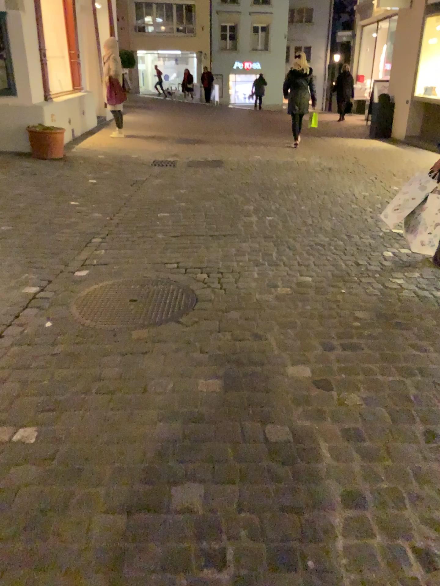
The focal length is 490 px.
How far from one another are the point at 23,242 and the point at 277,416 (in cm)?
270

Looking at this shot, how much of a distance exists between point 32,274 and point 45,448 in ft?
5.70

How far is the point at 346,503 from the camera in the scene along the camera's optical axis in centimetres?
153

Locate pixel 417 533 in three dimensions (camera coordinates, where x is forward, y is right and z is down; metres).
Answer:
(1.42, 0.58, 0.72)

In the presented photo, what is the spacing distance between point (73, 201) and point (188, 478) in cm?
384

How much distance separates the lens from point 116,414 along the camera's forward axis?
1935mm

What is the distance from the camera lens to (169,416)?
1.93 meters

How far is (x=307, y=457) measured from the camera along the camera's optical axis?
1.72 m

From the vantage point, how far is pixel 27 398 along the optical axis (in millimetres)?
2031

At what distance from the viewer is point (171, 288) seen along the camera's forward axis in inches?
120

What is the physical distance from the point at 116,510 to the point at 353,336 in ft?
4.78

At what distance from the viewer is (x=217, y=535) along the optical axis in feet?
4.68

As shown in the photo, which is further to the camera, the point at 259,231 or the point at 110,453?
the point at 259,231

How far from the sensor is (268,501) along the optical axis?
153cm

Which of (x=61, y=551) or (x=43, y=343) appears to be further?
(x=43, y=343)

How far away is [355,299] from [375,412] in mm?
1040

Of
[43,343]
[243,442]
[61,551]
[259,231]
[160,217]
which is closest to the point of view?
[61,551]

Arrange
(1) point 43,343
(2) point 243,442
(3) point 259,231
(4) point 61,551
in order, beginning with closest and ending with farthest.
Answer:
(4) point 61,551, (2) point 243,442, (1) point 43,343, (3) point 259,231

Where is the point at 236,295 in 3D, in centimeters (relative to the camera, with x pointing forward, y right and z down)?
(294, 10, 5)

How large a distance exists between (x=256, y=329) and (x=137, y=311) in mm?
691

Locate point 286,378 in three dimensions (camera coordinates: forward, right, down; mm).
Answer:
(2162, 297, 403)

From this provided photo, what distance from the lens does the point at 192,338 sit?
2.48 metres

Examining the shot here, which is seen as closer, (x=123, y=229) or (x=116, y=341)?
(x=116, y=341)
